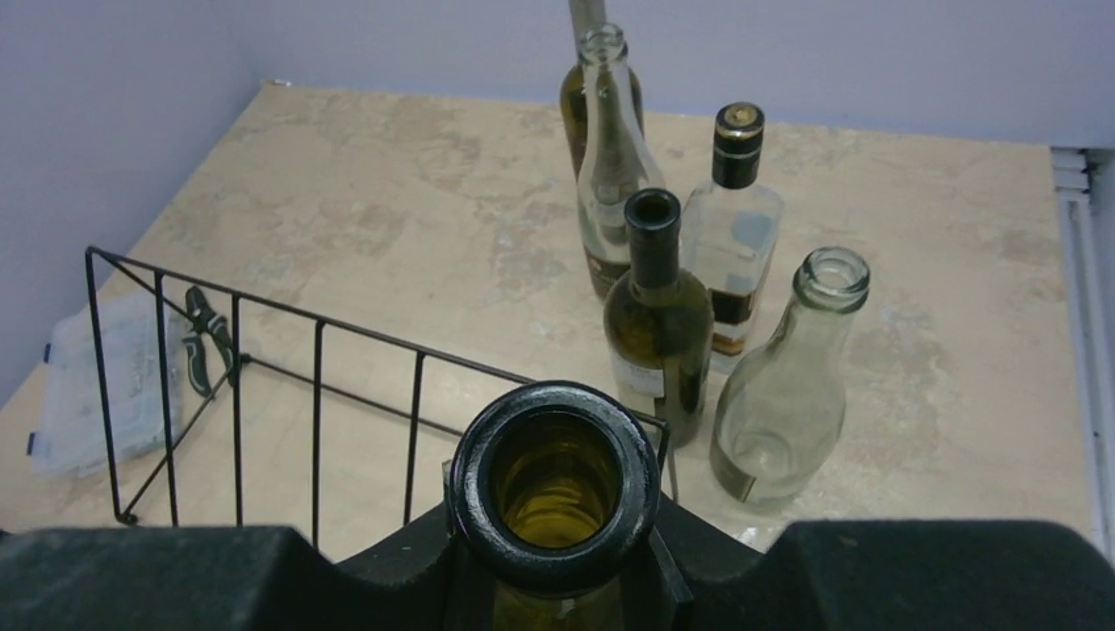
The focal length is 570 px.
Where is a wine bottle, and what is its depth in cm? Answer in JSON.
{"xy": [621, 171], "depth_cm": 44.1}
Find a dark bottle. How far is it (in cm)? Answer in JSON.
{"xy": [551, 485], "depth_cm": 11.0}
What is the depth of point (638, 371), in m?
0.38
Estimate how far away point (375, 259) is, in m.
0.70
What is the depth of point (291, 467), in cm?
57.9
